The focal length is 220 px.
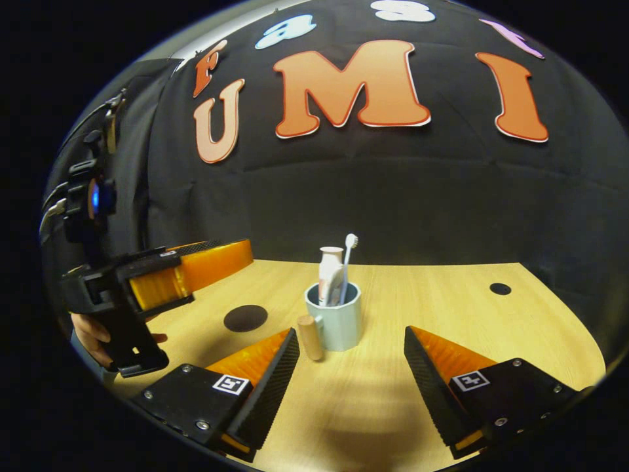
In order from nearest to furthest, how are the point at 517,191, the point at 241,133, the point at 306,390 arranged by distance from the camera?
the point at 306,390 → the point at 517,191 → the point at 241,133

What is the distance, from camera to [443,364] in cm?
7.3

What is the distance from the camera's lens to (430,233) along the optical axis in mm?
441

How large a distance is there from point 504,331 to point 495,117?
18.93 inches

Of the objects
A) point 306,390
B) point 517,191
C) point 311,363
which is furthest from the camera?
point 517,191

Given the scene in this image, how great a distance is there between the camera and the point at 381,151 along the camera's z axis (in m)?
0.39

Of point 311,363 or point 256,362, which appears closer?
point 256,362

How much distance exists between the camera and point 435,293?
364mm

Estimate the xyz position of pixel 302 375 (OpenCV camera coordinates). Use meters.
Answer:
(-0.025, 0.206, 0.219)

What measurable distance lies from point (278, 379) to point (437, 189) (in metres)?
0.46

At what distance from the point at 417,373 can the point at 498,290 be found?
1.299 ft

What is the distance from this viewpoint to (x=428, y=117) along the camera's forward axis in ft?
1.03

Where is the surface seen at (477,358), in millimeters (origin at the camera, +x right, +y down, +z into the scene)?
(83, 75, 67)

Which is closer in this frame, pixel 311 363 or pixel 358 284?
pixel 311 363

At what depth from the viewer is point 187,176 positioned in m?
0.65

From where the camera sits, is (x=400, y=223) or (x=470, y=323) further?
(x=400, y=223)

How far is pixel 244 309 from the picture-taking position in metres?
0.40

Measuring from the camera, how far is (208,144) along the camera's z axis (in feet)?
1.83

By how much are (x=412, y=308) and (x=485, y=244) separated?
280mm

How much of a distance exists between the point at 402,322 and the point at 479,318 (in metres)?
0.14

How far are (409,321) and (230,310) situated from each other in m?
0.35

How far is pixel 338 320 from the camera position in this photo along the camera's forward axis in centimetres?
24.5

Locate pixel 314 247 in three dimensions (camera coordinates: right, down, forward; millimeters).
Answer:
(0, 36, 576)
